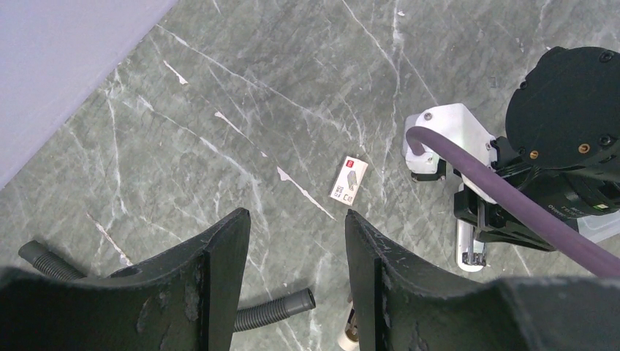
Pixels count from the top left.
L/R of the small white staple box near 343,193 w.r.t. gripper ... Right.
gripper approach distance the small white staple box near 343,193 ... 0.142 meters.
